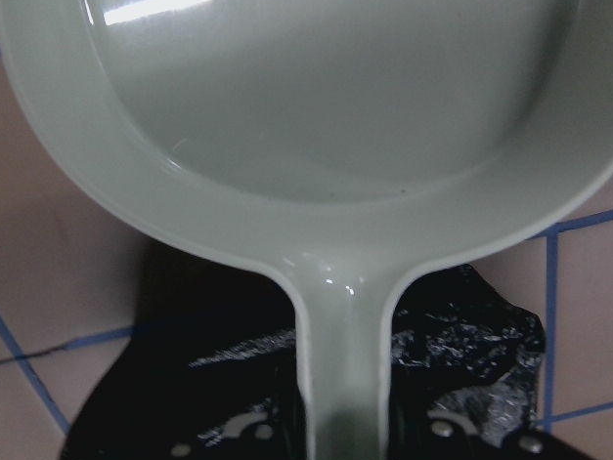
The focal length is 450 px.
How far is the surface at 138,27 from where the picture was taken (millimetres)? 187 millimetres
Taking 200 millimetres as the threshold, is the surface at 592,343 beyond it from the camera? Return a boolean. True
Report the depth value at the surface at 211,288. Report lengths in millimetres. 388 millimetres
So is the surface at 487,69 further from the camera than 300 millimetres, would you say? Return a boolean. False
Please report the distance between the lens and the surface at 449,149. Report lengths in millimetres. 194 millimetres
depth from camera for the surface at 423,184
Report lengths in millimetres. 196 millimetres
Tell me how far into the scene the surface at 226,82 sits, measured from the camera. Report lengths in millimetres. 192 millimetres
